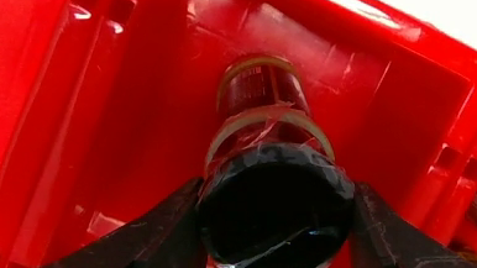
fingertips to the dark-capped bottle @ <261, 98> (cm) ... 4.0
